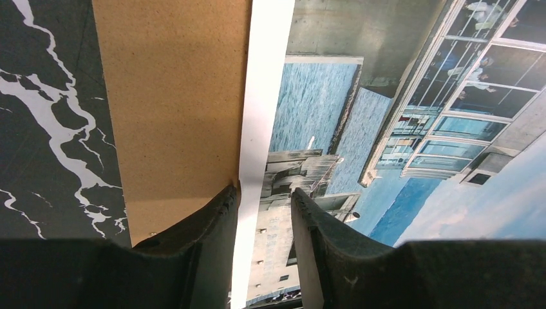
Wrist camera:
Where along the depth axis is the brown backing board near (174, 96), counting from the camera (centimetres)? Format: JSON
=> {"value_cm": 10.6}
Is the surface at (143, 105) less than 22 cm out from the lens? Format: JSON
=> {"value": true}
Could you estimate how far the surface at (331, 123) is from the camera (centimetres)? Format: JSON
=> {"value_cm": 13.2}
Estimate the distance from the camera to the surface at (243, 250). (in centimetres) Format: JSON
=> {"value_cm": 19.4}
Does the surface at (31, 232) lie farther from the camera than the surface at (272, 250)? Format: JSON
=> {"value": false}
Is the surface at (308, 177) in excess of 8 cm from the lens? Format: JSON
=> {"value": true}
How far away does the surface at (83, 226) sit from the point where this was shot (centimetres)? Format: JSON
=> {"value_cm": 14.9}
How far is the brown backing board near (174, 96) from the surface at (272, 250) (centimetres)? Format: JSON
=> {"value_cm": 13.9}
